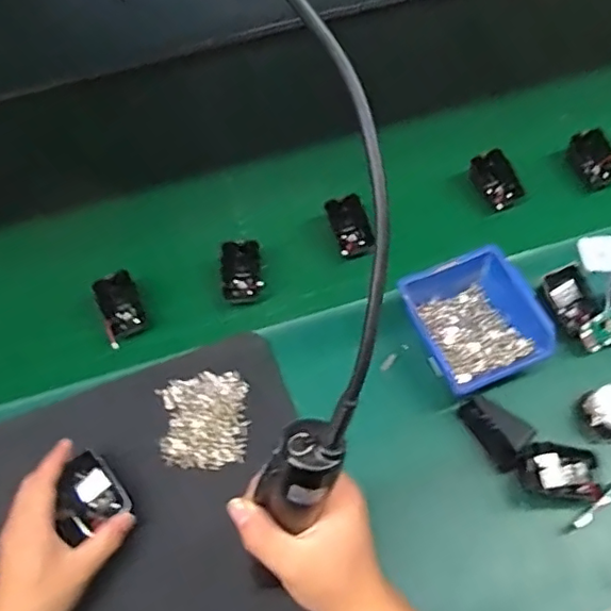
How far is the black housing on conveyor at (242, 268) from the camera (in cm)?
66.3
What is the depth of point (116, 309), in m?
0.630
